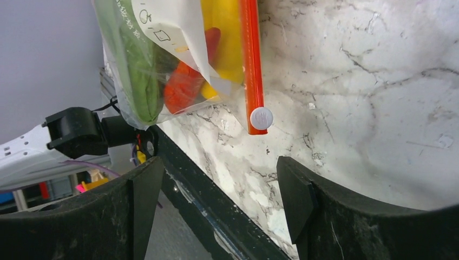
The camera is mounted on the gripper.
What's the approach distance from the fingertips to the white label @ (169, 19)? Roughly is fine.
Approx. 0.07 meters.

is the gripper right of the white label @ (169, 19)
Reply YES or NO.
YES

